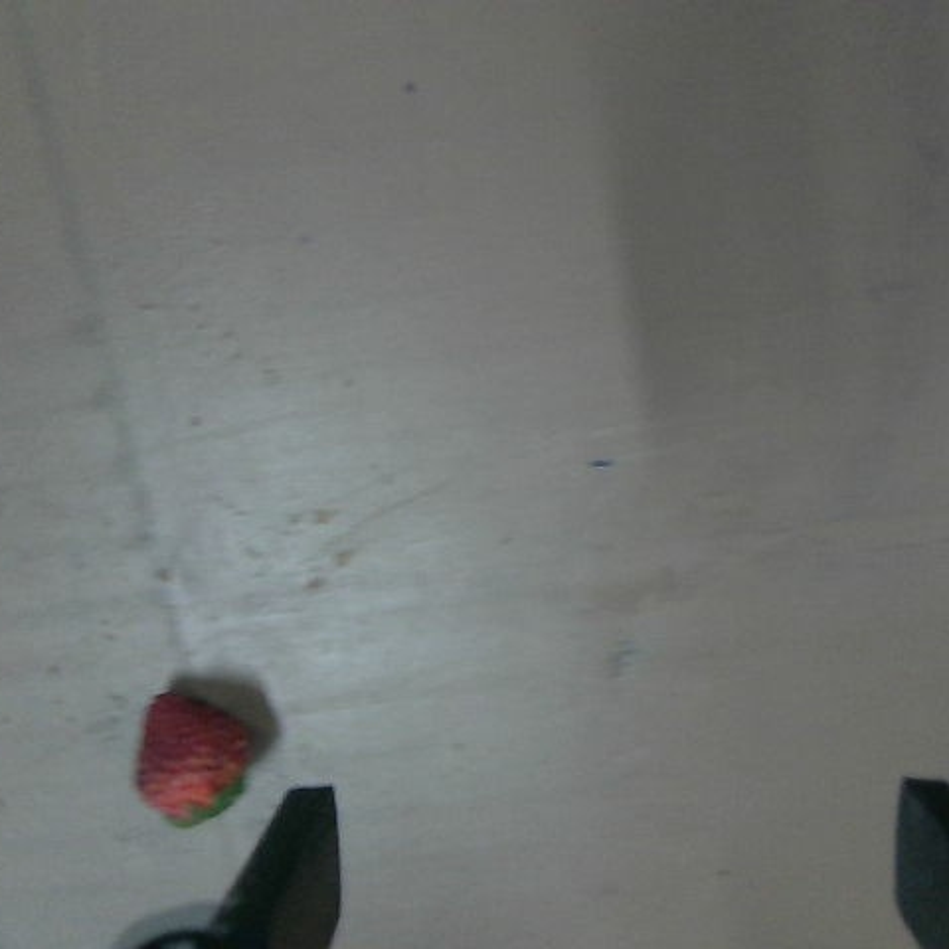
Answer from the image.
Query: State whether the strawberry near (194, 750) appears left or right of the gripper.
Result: left
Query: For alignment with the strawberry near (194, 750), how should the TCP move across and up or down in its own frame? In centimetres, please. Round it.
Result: left by 12, down by 3
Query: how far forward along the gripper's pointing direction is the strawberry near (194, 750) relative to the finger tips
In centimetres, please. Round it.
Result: 11
